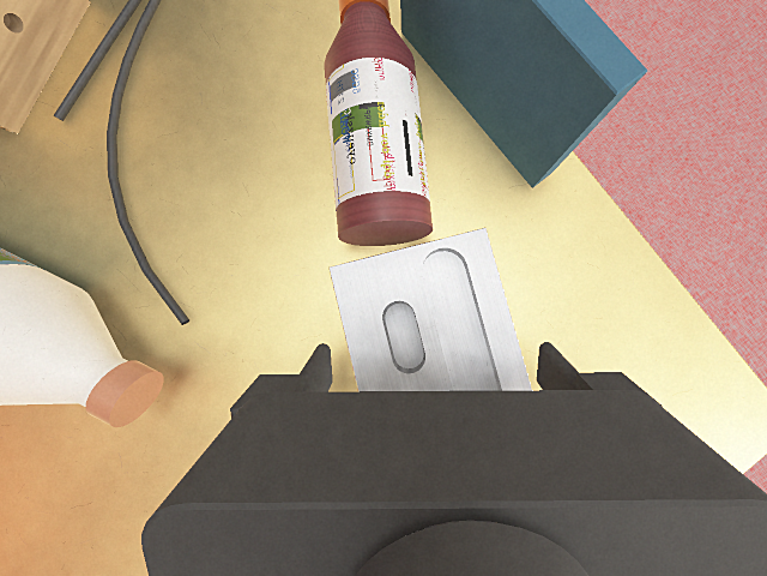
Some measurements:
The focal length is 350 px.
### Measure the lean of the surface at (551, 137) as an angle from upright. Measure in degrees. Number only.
0

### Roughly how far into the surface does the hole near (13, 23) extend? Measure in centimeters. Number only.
0.9

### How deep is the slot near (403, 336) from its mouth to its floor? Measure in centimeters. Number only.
2.2

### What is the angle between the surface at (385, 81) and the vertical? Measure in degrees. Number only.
72

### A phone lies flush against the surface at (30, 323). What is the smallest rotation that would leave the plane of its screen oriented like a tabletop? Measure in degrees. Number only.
48

